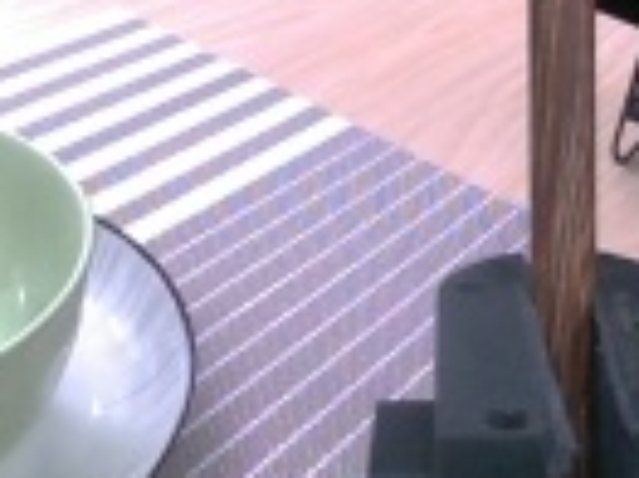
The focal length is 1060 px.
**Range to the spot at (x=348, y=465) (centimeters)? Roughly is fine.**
31cm

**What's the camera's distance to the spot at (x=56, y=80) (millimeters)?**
481mm

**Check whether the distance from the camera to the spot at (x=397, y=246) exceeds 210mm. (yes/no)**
yes

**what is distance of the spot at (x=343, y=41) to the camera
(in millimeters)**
542mm

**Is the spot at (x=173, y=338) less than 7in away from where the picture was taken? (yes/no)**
no

